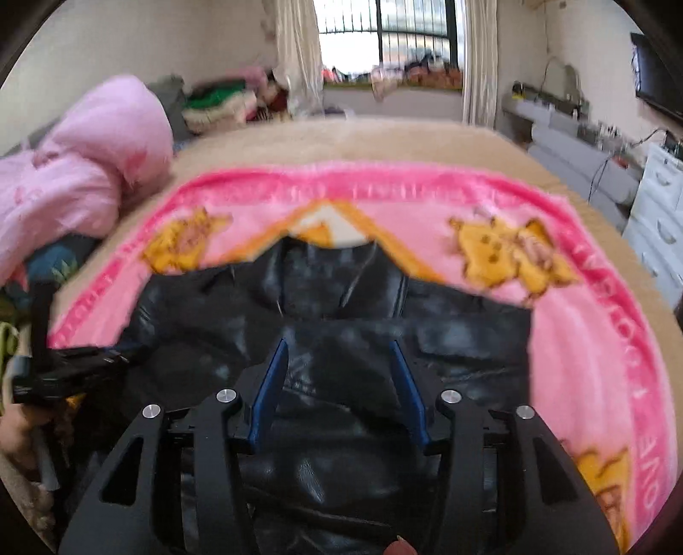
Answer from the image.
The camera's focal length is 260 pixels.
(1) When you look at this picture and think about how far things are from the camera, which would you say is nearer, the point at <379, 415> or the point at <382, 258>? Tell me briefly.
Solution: The point at <379, 415>, by the look of it.
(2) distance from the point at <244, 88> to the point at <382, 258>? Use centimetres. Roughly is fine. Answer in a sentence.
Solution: It's about 211 centimeters.
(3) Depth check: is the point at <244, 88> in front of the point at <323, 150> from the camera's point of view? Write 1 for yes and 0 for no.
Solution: 0
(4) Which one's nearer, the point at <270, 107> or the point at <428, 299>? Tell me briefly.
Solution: the point at <428, 299>
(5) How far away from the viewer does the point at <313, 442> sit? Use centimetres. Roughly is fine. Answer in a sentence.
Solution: I'd estimate 15 centimeters.
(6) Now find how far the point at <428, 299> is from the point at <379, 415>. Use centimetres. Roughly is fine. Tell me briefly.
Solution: Close to 14 centimeters.
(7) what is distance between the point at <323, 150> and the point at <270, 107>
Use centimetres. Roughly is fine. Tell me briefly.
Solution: Looks like 149 centimeters.
